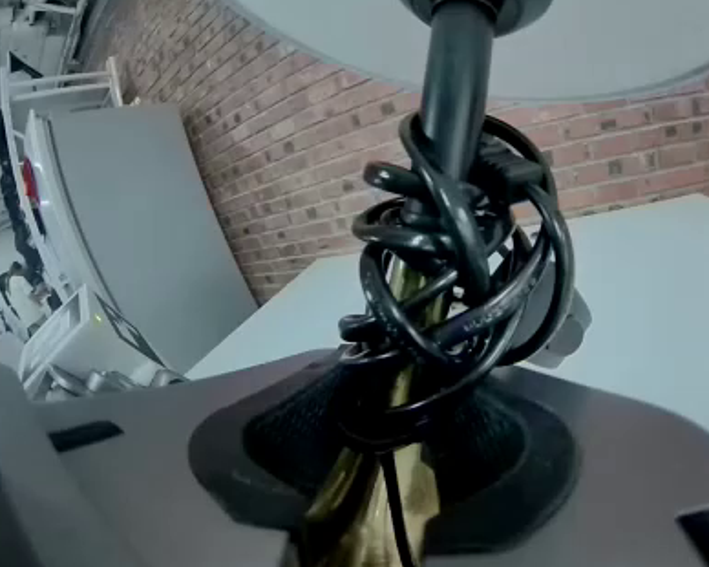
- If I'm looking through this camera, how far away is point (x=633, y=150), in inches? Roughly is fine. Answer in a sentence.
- The range from the camera to point (x=633, y=150) is 16 in.
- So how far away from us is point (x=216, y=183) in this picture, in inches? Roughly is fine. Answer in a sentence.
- Point (x=216, y=183) appears at a camera distance of 43 in.
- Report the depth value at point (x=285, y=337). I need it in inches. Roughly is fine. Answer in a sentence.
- In camera coordinates, point (x=285, y=337) has a depth of 26 in.
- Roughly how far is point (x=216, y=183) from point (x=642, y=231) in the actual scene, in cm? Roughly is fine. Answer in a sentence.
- A string stretched from point (x=216, y=183) to point (x=642, y=231) would measure 145 cm.
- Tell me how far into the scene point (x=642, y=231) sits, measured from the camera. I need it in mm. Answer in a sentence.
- From the lens, point (x=642, y=231) is about 412 mm away.
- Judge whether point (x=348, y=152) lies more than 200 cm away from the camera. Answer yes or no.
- no
